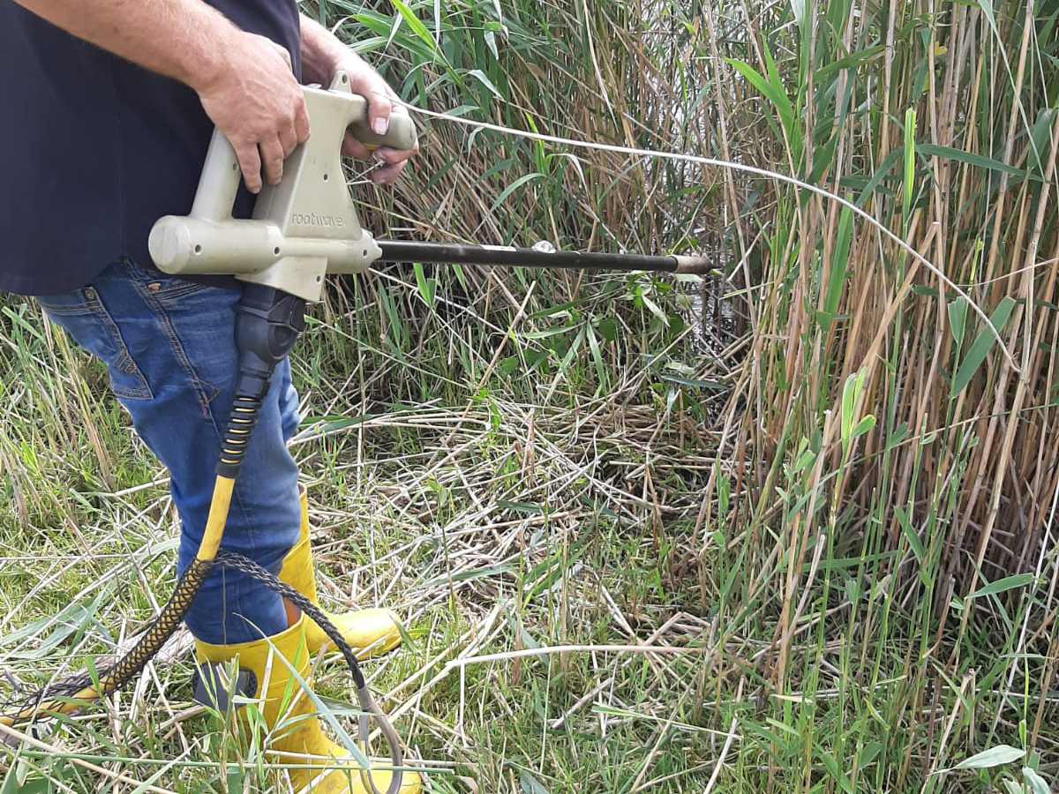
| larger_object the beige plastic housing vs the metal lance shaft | The metal lance shaft |
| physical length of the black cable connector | 0.2 m |
